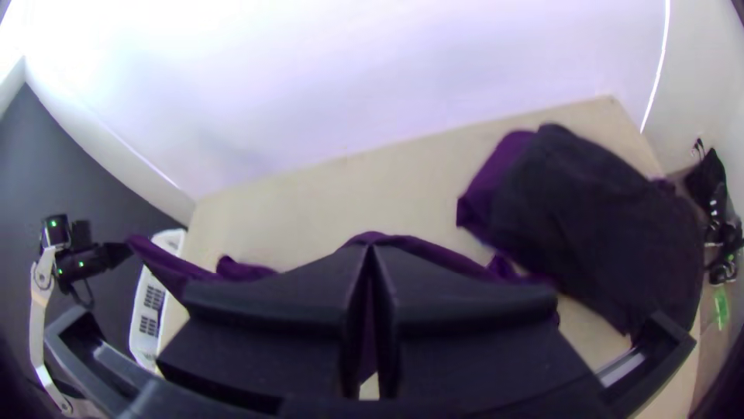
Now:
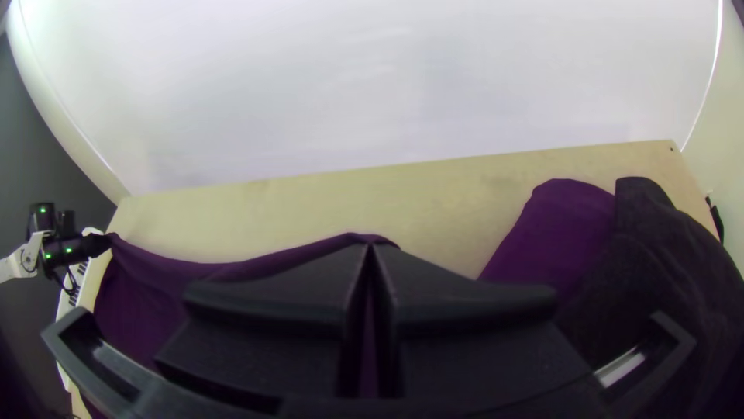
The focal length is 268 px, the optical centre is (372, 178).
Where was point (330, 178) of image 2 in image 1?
[390, 148]
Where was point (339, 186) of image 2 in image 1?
[396, 151]
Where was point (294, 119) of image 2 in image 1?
[354, 115]
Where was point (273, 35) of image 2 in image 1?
[336, 62]
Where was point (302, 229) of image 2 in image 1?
[380, 178]
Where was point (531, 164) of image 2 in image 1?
[505, 123]
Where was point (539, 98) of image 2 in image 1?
[514, 79]
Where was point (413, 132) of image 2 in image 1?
[434, 113]
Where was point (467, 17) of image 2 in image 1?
[457, 38]
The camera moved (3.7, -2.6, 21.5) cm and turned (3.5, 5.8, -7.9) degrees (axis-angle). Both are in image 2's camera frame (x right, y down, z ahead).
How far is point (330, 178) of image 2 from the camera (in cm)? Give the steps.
Match in image 1: (390, 148)
Lens distortion: small
With the camera's turn undone = (390, 148) rotated by (-3.5, -5.8, 7.9) degrees = (366, 165)
Disparity in x = 366 - 330 = 36 px
Pixels from centre = 366 - 372 = -6 px
Depth = (focal length * move right - pixels from centre * move ahead) / disparity = (268 * 3.7 - (-6) * 21.5) / 36 = (991.6 - (-129)) / 36 = 1120.6 / 36 = 31.1 cm
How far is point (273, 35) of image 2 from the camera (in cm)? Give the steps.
Match in image 1: (336, 62)
Lens distortion: too large to triangulate
Estimated depth ~ 30.6 cm
